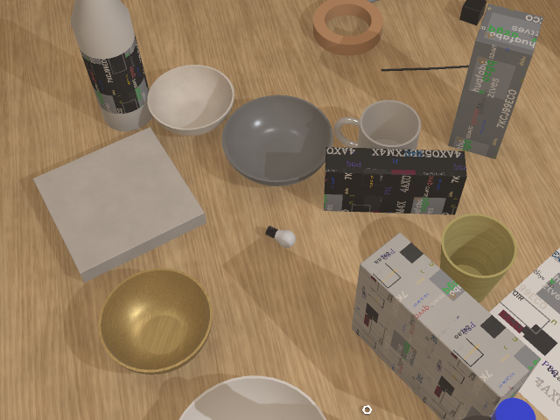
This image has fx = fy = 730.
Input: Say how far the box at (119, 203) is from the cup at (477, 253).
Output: 47.7 cm
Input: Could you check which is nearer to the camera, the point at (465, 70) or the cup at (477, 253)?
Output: the cup at (477, 253)
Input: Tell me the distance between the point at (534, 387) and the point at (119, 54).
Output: 67.2 cm
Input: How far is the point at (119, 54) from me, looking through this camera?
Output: 97.8 cm
